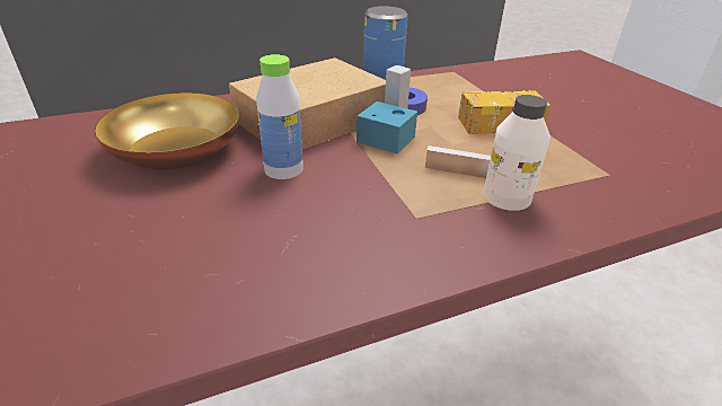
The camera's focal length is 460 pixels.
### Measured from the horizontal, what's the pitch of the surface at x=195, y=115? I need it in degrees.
44

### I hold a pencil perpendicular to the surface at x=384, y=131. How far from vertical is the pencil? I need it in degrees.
90

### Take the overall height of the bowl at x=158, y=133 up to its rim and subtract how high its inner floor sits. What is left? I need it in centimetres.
4

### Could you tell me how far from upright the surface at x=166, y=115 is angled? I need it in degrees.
44

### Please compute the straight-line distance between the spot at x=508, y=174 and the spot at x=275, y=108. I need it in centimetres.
25

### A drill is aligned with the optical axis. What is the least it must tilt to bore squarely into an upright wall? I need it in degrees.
36

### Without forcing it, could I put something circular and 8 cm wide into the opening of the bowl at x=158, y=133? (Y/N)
Y

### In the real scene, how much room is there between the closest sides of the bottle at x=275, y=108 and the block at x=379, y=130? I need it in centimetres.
9

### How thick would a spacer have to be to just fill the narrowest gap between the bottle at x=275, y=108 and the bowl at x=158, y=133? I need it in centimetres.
4

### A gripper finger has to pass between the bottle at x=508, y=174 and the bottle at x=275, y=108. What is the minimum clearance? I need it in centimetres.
21

